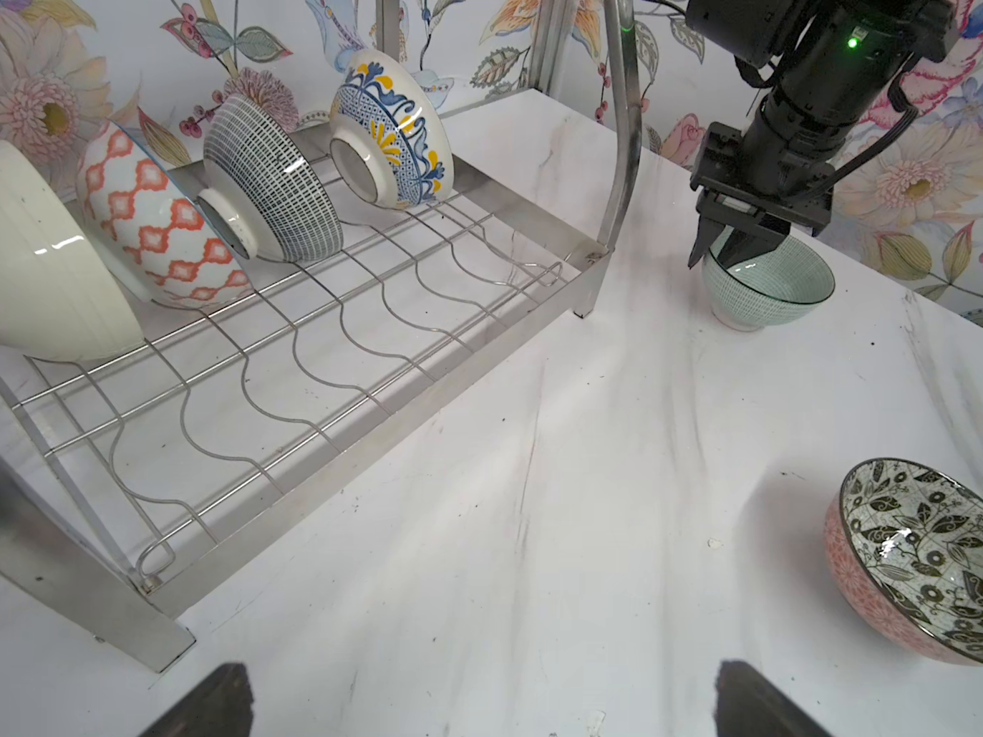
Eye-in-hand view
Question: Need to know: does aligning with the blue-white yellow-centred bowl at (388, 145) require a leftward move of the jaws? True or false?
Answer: True.

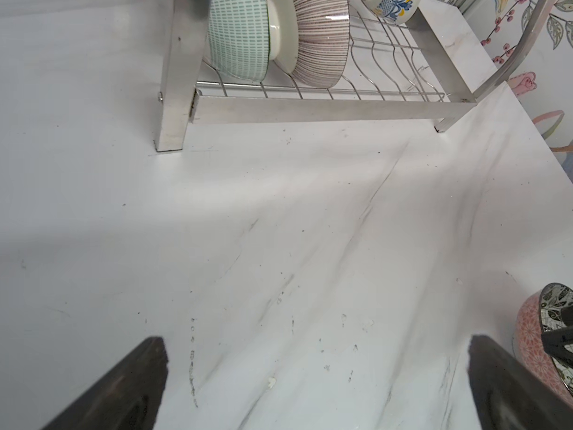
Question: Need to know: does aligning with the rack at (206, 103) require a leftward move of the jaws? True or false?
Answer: True.

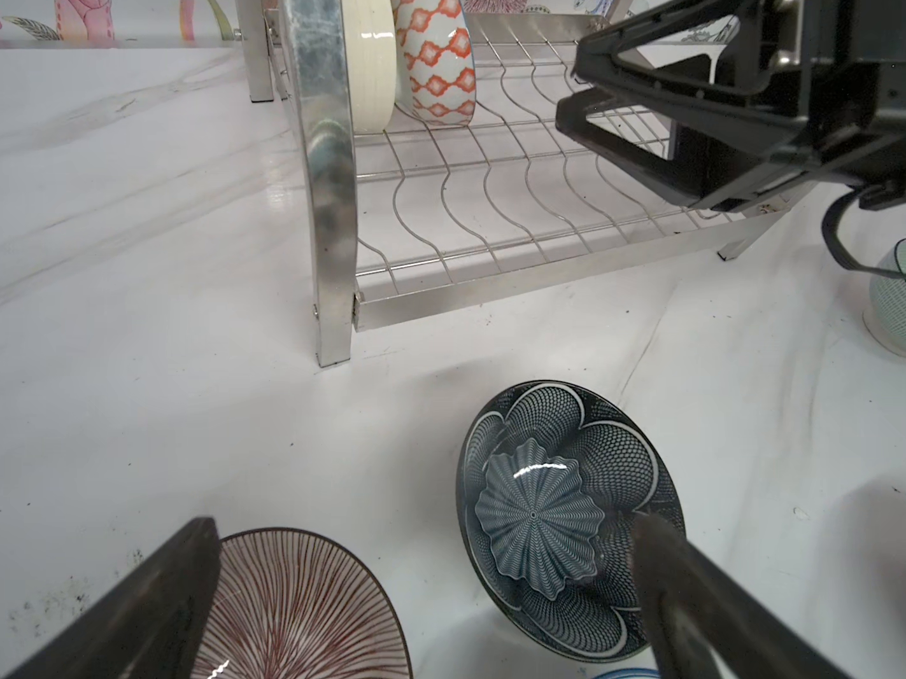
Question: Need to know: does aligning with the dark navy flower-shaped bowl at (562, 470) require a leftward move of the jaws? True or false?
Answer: False.

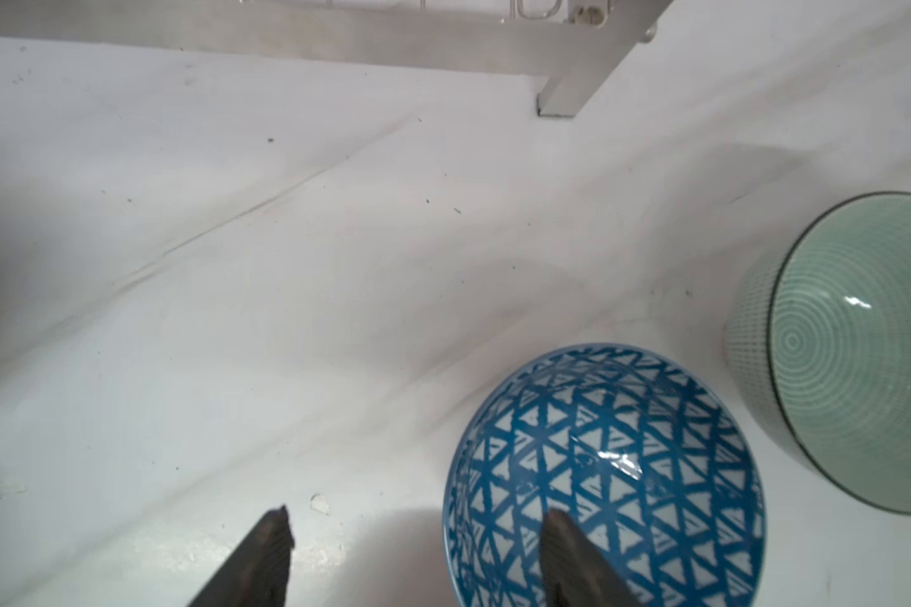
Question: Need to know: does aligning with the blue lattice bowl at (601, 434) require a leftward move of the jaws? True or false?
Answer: False.

